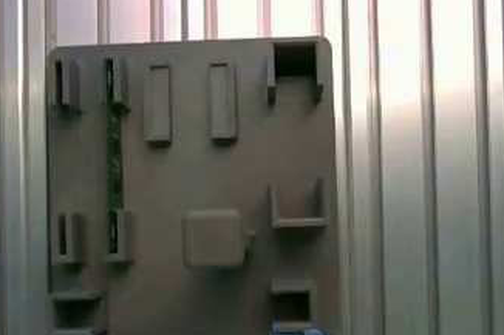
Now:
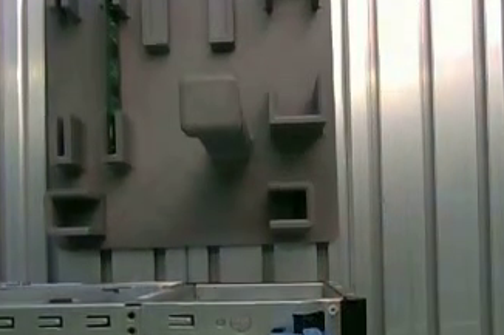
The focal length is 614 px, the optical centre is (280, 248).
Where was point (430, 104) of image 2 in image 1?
[433, 196]
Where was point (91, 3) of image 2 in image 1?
[93, 98]
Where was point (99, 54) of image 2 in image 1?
[101, 147]
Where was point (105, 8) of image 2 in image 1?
[107, 105]
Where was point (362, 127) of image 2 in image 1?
[365, 216]
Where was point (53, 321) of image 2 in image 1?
out of view
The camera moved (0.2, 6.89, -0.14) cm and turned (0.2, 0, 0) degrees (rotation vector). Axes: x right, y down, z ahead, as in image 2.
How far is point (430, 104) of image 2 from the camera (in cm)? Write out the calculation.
In image 1: (433, 196)
Lens distortion: small
With the camera's turn undone = (433, 196) rotated by (-0.2, 0, 0) degrees = (433, 198)
Parallax in y = 198 − 104 = 94 px
Pixels from centre = 198 − 248 = -50 px
Depth = (focal length × move down − pixels from centre × move ahead) ÷ parallax = (614 × 6.89 − (-50) × (-0.14)) ÷ 94 = (4230.46 − 7) ÷ 94 = 4223.46 ÷ 94 = 44.9 cm
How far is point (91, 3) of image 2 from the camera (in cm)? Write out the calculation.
In image 1: (93, 98)
Lens distortion: small
With the camera's turn undone = (93, 98) rotated by (-0.2, 0, 0) degrees = (93, 100)
Parallax in y = 100 − 3 = 97 px
Pixels from centre = 100 − 248 = -148 px
Depth = (focal length × move down − pixels from centre × move ahead) ÷ parallax = (614 × 6.89 − (-148) × (-0.14)) ÷ 97 = (4230.46 − 20.72) ÷ 97 = 4209.74 ÷ 97 = 43.4 cm
